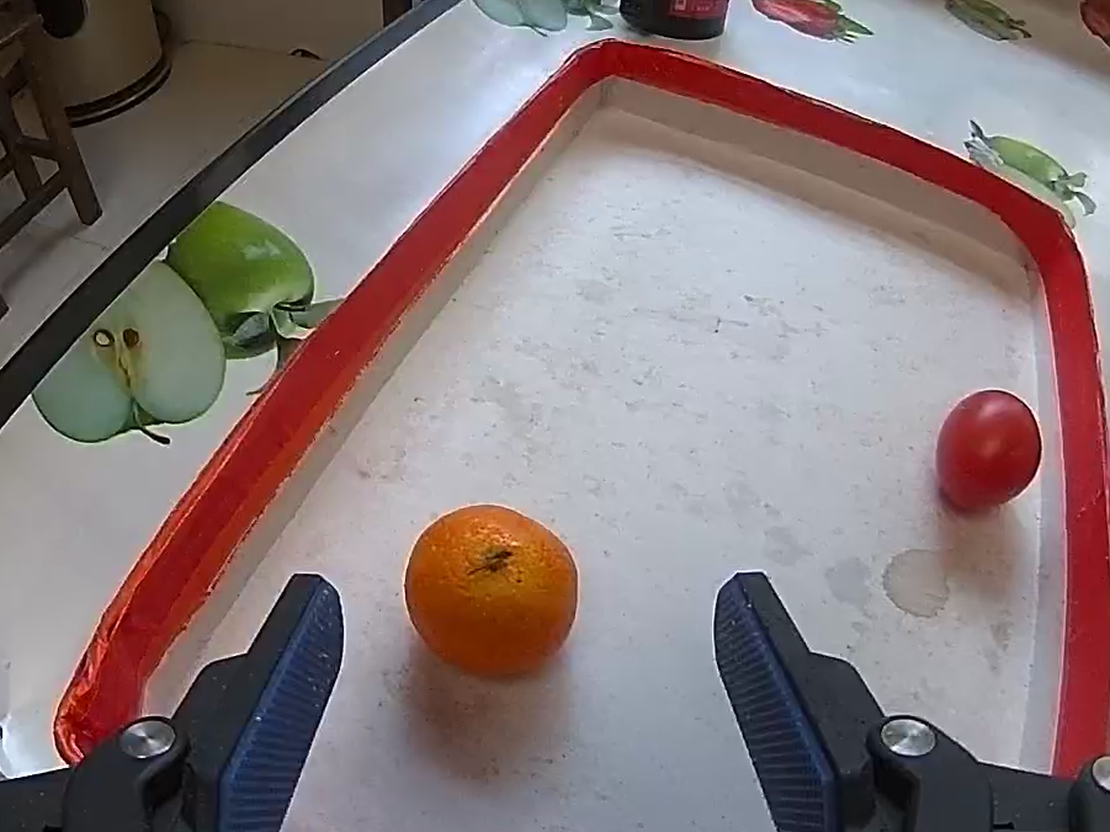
Input: Which object has less sideways clearance from the picture's right border, the tomato at (987, 449) or the orange at (492, 591)?
Output: the tomato
Input: Suppose a hand passes sideways just in front of the lens, blocking the orange at (492, 591) later than the tomato at (987, 449). From which side, left or right, did it enter?
Output: right
Input: Because of the red-rimmed white tray at (344, 373), which side of the frame is the safe lane, left or right?
Output: right
Input: With the camera held level facing south, which way from centre lies the red-rimmed white tray at (344, 373), west or east?
Output: east
